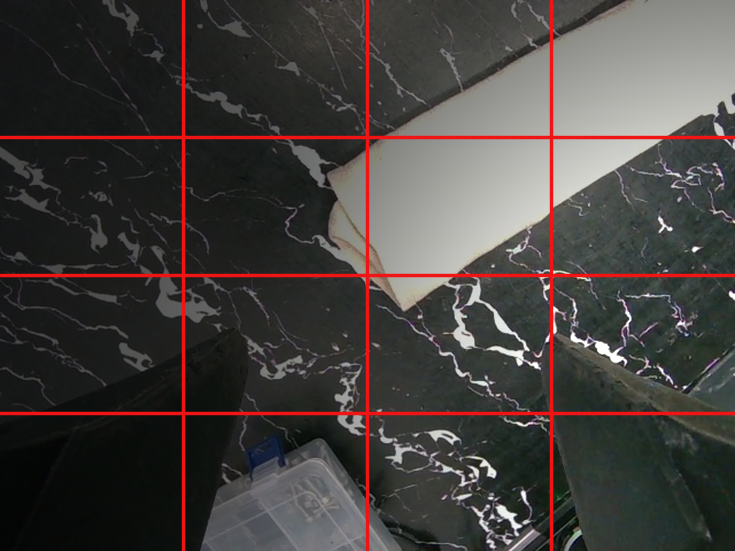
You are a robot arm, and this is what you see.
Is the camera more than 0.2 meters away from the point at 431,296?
Yes
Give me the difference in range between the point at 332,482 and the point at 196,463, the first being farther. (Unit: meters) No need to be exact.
0.22 meters
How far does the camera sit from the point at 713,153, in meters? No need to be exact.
0.32 meters
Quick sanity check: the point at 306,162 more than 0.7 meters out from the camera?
No
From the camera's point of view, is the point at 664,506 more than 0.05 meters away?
Yes
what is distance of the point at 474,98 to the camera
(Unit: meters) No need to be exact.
0.28 meters
